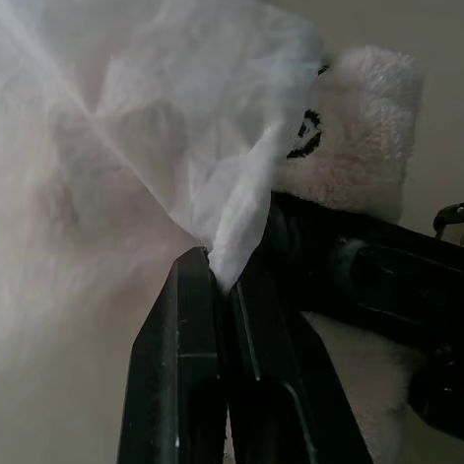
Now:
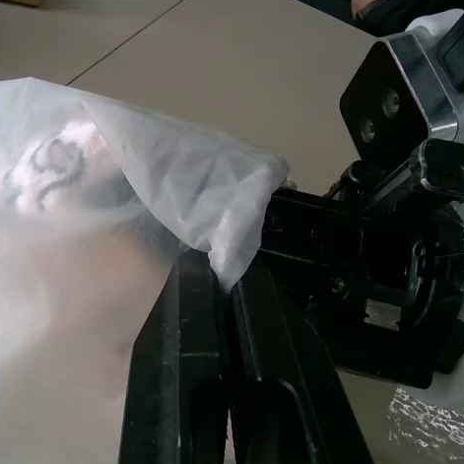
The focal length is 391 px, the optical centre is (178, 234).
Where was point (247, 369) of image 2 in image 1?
on the gripper
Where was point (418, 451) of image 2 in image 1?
out of view
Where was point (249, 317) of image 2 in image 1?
on the gripper
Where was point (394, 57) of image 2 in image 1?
out of view
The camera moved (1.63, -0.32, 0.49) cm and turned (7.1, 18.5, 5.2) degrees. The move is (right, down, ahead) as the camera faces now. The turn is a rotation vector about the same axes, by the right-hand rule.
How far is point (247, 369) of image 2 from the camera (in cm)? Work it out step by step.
Same point in image 1: it moves with the camera, so can't triangulate
Depth ≈ 6.0 cm
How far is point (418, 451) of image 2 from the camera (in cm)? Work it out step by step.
Same point in image 1: out of view, so can't triangulate
Depth ≈ 18.7 cm
